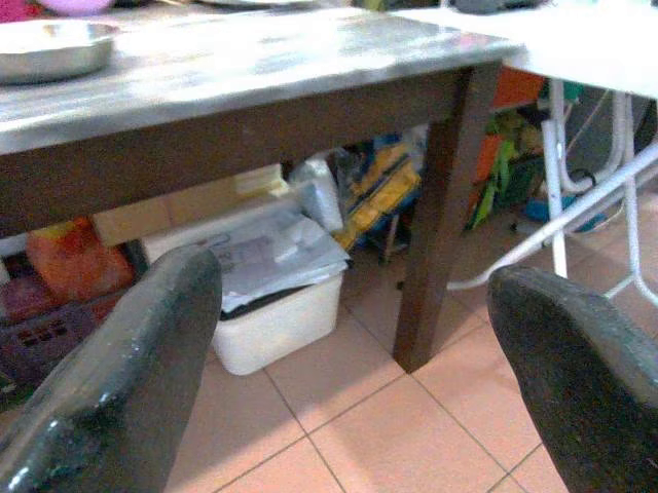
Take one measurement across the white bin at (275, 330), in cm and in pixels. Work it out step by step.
True size ≈ 28.5 cm
Edge pixels: (217, 354), (337, 306)
Size in pixels = √((337 − 217)² + (354 − 306)²) = 129 px
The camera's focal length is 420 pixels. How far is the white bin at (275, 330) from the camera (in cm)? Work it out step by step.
Distance from the camera = focal length × true size ÷ size in pixels = 420 × 28.5 ÷ 129 = 92.8 cm
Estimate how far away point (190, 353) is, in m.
0.079
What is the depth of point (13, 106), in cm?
31.5
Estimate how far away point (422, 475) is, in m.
0.782
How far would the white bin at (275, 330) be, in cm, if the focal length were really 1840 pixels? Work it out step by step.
Distance from the camera = focal length × true size ÷ size in pixels = 1840 × 28.5 ÷ 129 = 406.5 cm
